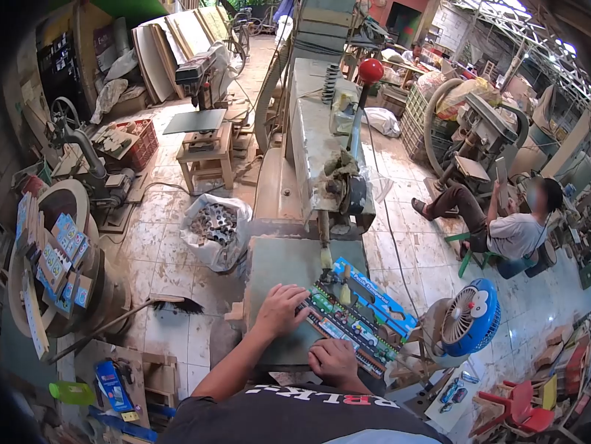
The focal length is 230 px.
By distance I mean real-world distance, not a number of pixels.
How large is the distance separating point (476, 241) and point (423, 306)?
1.888 ft

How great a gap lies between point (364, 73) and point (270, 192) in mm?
787

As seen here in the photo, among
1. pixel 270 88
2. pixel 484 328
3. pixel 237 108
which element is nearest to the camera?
pixel 484 328

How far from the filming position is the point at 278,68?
105.4cm

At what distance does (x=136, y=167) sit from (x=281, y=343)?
1992mm

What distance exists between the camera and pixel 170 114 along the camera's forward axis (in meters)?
2.266

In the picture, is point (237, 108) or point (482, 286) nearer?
point (482, 286)

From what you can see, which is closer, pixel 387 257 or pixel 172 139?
pixel 387 257

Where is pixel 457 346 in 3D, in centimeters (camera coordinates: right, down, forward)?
(42.6, 33.9, 43.1)

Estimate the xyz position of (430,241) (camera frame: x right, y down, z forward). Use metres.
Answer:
(1.053, 0.150, 1.562)

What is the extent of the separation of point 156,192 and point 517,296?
10.773 feet

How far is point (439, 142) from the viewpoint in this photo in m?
1.925

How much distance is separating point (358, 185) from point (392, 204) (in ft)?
5.216

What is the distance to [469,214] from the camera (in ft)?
4.079

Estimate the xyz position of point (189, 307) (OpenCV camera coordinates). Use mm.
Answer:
(-623, 484, 1155)

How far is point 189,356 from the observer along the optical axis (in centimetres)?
100.2

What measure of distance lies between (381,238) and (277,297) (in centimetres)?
119.0

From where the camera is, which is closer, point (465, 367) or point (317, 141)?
point (317, 141)

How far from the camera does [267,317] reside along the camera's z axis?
510mm

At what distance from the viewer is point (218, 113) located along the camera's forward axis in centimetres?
126.5

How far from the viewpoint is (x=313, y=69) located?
2.207 ft

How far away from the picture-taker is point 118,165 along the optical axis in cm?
143.0

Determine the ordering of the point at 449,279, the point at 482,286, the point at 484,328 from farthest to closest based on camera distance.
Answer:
the point at 449,279 > the point at 482,286 > the point at 484,328
